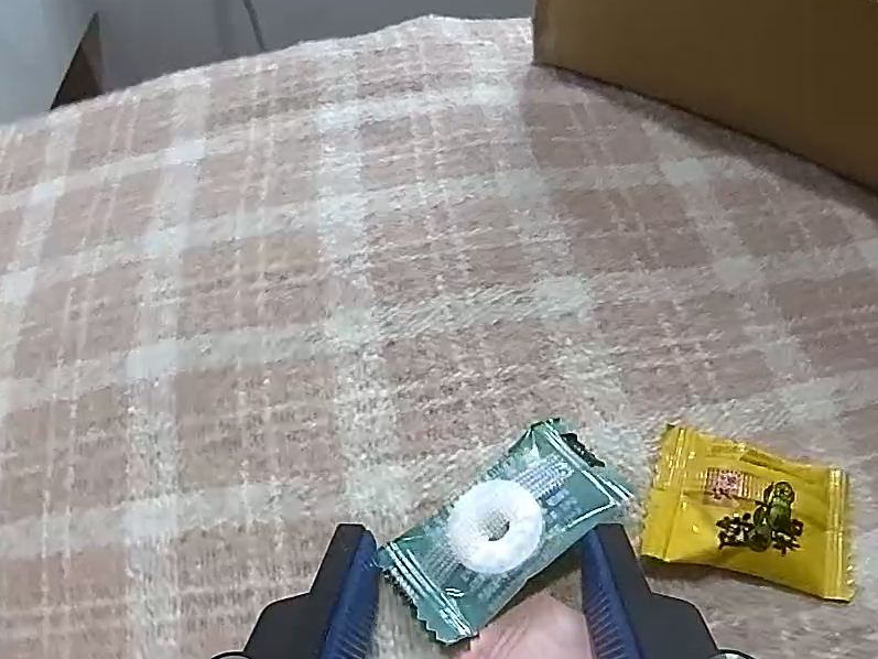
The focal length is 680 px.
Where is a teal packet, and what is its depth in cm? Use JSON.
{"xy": [545, 494], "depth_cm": 12.6}
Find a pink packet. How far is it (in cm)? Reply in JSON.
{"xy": [533, 658], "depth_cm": 11.2}
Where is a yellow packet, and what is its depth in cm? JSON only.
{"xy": [723, 504], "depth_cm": 12.2}
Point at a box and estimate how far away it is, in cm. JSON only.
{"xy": [778, 41], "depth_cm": 15.7}
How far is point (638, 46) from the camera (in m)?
0.18
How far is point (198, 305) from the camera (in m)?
0.15
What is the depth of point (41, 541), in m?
0.12
